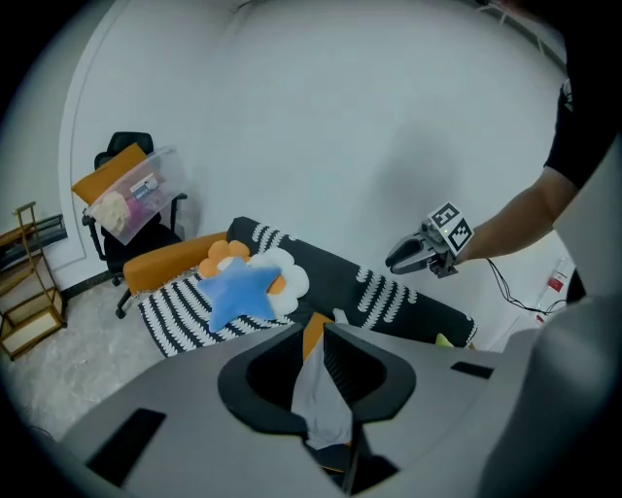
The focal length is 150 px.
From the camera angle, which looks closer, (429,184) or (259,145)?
(429,184)

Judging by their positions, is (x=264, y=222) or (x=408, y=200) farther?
(x=264, y=222)

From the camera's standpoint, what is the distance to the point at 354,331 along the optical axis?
9.1 cm

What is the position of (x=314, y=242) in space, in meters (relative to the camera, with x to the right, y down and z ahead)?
(0.028, -0.041, 0.771)

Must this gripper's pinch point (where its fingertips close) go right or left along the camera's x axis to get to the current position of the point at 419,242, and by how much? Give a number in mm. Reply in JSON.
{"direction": "right", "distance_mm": 246}

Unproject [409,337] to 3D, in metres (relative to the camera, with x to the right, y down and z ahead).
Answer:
(0.498, 0.429, 0.585)

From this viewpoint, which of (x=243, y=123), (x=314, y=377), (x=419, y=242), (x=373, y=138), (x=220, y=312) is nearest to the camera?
(x=419, y=242)

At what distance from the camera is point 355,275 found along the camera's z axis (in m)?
0.678

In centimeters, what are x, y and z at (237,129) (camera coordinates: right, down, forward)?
(-48.1, -81.5, 77.1)

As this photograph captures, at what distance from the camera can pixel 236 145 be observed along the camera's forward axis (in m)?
0.807

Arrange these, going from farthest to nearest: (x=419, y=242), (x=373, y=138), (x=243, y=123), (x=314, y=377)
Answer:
(x=243, y=123), (x=373, y=138), (x=314, y=377), (x=419, y=242)

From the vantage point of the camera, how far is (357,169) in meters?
0.606

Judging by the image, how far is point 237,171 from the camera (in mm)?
853

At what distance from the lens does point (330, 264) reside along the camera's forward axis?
71.6 centimetres

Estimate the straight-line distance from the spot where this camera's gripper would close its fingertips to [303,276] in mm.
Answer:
600

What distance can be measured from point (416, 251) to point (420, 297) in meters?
0.464

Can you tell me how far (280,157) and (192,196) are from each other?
3.218 feet

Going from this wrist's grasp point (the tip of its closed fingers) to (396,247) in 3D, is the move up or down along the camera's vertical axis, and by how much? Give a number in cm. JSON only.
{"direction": "up", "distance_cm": 6.1}

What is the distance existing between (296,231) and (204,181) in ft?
3.104

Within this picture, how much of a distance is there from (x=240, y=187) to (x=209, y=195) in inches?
14.86

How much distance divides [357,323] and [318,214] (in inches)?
22.75

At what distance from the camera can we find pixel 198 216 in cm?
112.6

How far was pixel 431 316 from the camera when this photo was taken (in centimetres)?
56.2

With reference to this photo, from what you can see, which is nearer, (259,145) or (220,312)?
(220,312)

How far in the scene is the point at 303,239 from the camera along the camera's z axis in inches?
31.12

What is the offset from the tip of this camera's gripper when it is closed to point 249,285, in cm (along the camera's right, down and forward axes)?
(-24.1, 8.3, 43.4)

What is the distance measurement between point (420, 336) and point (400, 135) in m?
0.947
